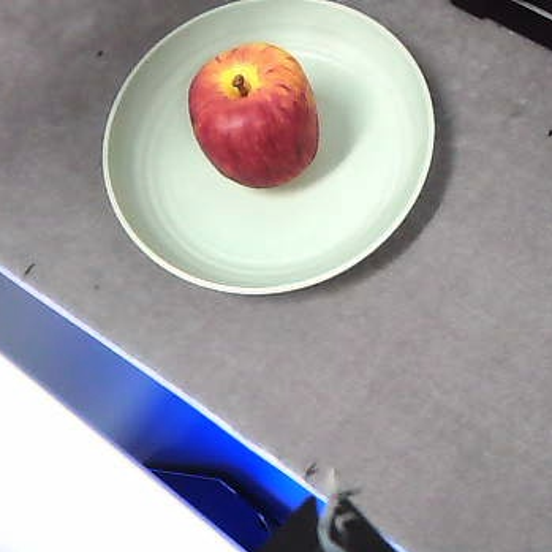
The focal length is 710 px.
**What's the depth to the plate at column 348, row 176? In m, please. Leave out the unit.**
0.434

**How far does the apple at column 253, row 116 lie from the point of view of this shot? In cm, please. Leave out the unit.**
37.6

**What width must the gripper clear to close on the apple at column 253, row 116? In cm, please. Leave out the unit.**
6.8

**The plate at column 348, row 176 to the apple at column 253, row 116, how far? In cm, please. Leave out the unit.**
7.9

